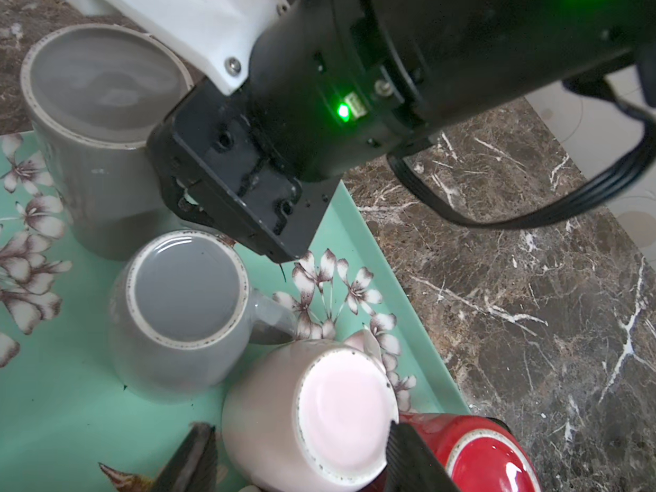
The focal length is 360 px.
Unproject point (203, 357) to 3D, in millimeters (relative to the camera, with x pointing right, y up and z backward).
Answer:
(-54, -45, -150)

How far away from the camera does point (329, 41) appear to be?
9.7 centimetres

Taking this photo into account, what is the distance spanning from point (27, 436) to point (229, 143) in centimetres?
19.8

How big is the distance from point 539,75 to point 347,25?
0.047 meters

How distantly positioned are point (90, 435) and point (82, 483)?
0.073ft

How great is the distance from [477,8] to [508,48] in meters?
0.010

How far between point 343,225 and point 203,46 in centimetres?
23.2

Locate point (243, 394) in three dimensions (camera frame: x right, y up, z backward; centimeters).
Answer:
(-4.9, -7.8, -19.9)

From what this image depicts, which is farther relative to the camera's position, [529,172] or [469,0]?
[529,172]

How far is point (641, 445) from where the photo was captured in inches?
15.50

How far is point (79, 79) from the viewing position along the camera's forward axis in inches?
6.18

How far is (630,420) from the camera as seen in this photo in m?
0.401

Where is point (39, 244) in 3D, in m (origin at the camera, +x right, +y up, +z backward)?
(-0.191, 0.001, -0.221)

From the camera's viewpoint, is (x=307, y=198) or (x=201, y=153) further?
(x=307, y=198)

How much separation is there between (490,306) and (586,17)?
34.3 centimetres

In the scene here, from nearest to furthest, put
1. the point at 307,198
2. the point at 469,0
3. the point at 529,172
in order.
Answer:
the point at 469,0 < the point at 307,198 < the point at 529,172

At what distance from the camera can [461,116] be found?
9.9 centimetres

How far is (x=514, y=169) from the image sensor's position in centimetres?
49.7

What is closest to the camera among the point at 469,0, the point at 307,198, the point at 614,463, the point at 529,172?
the point at 469,0

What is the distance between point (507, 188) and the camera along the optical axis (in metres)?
0.474

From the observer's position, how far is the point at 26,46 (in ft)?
0.893

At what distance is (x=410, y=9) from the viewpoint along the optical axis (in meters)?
0.083

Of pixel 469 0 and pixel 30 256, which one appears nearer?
pixel 469 0
